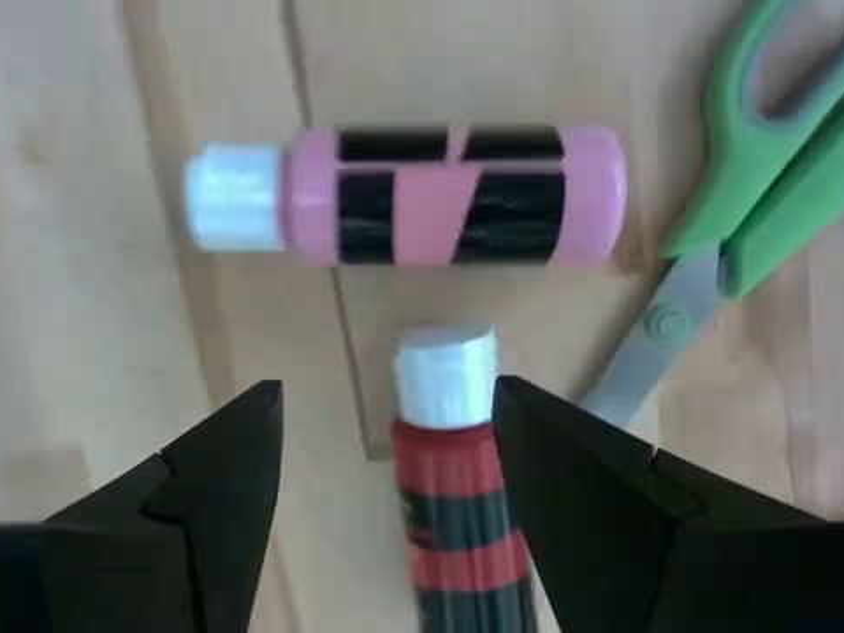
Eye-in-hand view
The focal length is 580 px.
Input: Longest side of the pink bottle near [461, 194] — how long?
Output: approx. 100 mm
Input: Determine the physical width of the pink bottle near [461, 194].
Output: approx. 31 mm
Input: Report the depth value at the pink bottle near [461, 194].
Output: approx. 127 mm
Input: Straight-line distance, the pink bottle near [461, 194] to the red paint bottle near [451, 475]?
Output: approx. 69 mm
